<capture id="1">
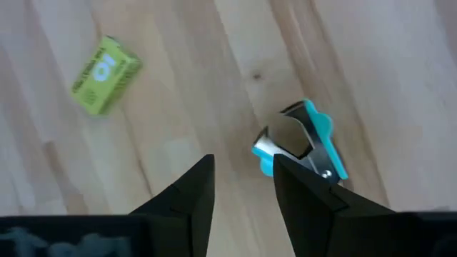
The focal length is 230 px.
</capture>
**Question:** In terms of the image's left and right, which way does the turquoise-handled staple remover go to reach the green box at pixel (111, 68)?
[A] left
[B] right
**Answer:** [A] left

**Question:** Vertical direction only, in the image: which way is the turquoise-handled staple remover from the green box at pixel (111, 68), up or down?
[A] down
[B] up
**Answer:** [A] down

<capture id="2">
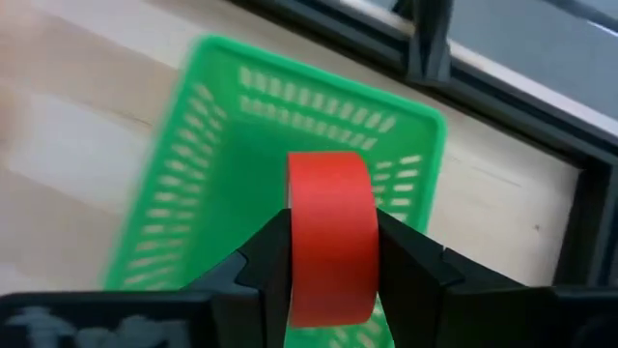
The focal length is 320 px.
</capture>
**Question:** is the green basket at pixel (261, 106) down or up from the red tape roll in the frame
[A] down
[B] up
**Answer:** [B] up

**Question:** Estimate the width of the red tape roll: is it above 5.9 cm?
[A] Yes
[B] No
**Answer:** [B] No

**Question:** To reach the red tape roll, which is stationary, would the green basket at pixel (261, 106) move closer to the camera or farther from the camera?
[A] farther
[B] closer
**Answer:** [B] closer

